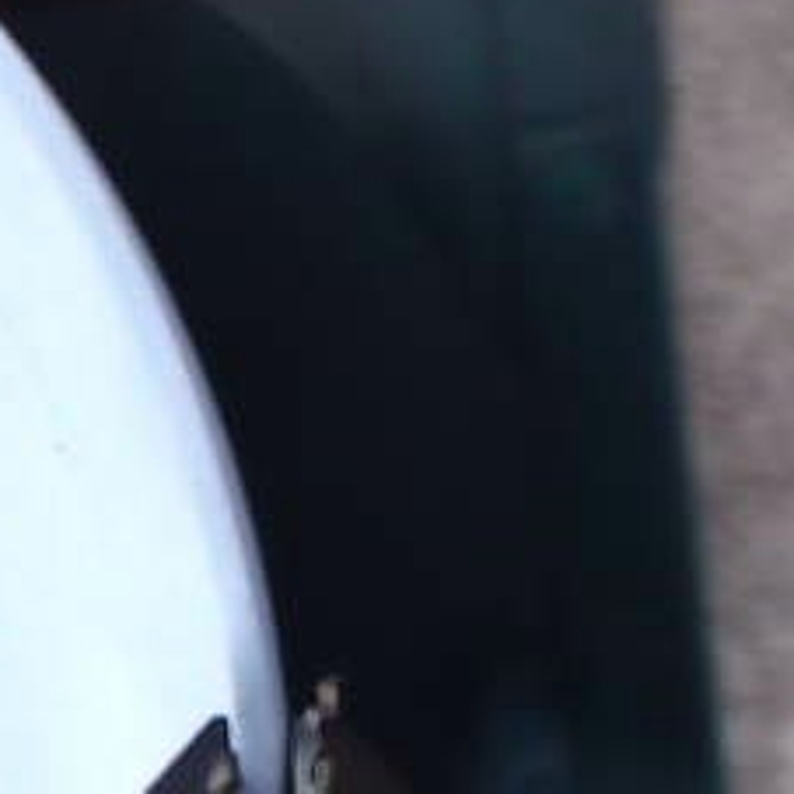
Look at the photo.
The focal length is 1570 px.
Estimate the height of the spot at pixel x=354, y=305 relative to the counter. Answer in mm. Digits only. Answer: 0
